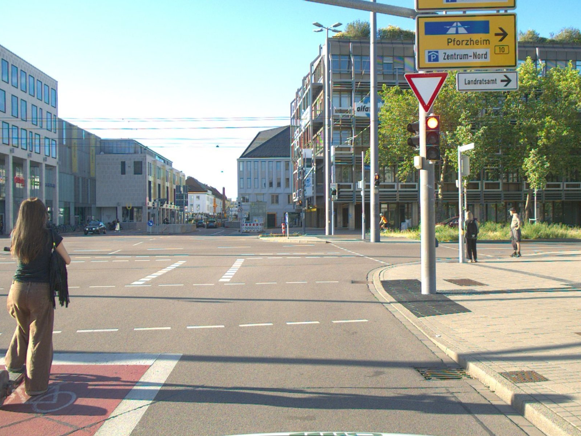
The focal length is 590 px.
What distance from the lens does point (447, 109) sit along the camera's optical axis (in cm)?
5572

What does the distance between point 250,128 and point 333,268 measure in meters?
22.3

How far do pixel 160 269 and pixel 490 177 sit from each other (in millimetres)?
49822

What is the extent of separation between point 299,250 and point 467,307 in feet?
50.5

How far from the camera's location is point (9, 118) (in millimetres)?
70912

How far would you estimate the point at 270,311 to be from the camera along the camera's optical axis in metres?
9.28

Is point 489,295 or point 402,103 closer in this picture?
point 489,295

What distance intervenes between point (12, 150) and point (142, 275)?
6473cm

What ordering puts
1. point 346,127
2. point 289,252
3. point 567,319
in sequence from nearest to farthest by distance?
point 567,319 → point 289,252 → point 346,127

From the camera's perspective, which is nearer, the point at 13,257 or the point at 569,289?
the point at 13,257

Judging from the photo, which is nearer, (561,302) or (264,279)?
(561,302)

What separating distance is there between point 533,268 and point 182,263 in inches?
405

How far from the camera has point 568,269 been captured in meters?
15.0

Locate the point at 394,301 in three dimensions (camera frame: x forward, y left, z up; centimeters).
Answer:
(1040, -185, -142)

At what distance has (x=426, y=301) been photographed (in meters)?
10.3

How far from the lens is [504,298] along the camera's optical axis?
10214 millimetres

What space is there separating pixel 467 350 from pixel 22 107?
78.6m

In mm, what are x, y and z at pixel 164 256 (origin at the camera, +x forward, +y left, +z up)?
(21492, 4593, -1342)

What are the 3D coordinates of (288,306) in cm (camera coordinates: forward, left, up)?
(988, 3, -141)

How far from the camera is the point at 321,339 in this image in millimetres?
7336

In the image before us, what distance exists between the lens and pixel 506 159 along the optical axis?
58101 millimetres

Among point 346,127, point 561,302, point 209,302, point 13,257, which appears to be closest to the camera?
point 13,257

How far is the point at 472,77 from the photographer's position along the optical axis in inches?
432
